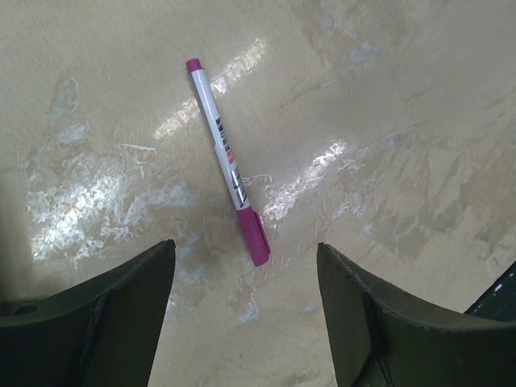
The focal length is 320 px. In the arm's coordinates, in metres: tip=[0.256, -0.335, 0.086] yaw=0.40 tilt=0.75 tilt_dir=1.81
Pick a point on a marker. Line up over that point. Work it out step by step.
Marker: pixel (251, 226)
Where the gripper would land: (233, 220)
Offset right in the picture ≈ 0.012 m
Offset up in the picture ≈ -0.003 m
Picture right, in the arm's axes = (cos(yaw), sin(yaw)) = (cos(0.40), sin(0.40)) = (0.921, 0.389)
Picture up, in the arm's axes = (-sin(yaw), cos(yaw)) = (-0.389, 0.921)
Move = offset right × picture right + offset up × picture up = 0.012 × (0.921, 0.389) + (-0.003) × (-0.389, 0.921) = (0.012, 0.002) m
Goal = tip + move = (0.256, -0.335) + (0.012, 0.002) = (0.268, -0.333) m
Distance to move = √(0.012² + 0.002²) = 0.012 m
Already lined up (within 0.02 m)? 0.012 < 0.02, so yes
